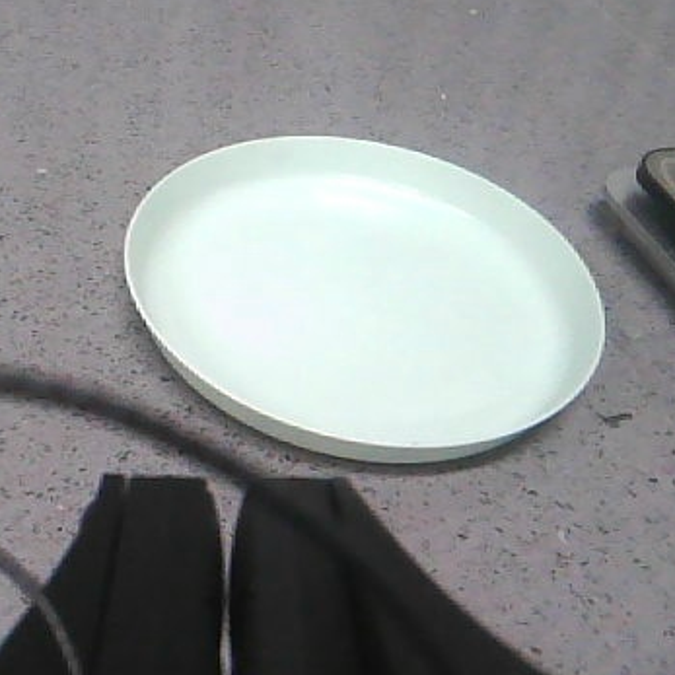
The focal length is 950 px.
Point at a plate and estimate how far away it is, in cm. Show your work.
Pixel: (362, 298)
Edges: (125, 241), (598, 360)
Span in the image = √((598 - 125)² + (360 - 241)²) = 488 px
True span ≈ 17.8 cm
Depth = focal length × true span / span in the image = 950 × 17.8 / 488 = 34.7 cm
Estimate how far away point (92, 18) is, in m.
0.55
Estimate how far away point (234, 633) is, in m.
0.10
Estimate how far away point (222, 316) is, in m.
0.36
